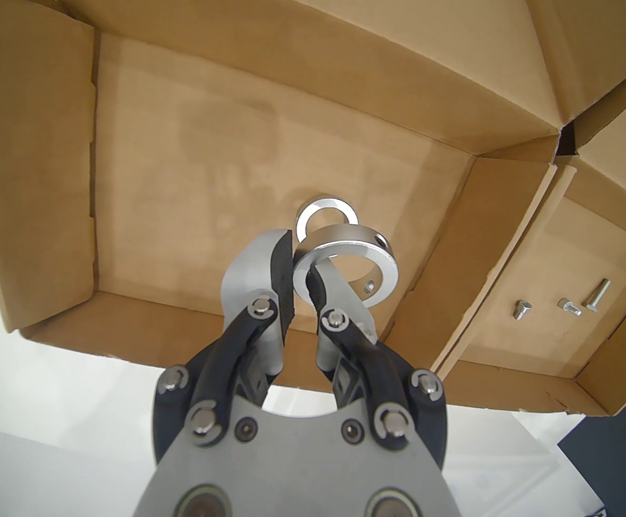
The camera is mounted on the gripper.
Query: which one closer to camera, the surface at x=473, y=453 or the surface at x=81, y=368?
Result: the surface at x=81, y=368
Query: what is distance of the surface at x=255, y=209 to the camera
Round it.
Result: 20 cm
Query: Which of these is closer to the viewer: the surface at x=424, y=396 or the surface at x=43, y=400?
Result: the surface at x=424, y=396
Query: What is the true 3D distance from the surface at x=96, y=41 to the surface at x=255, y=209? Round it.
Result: 15 cm
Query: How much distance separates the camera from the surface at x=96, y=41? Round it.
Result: 14 cm
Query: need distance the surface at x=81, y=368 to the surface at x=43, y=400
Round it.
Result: 10 cm
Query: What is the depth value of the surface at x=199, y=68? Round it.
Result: 16 cm
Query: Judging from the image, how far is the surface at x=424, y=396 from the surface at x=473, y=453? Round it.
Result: 41 cm
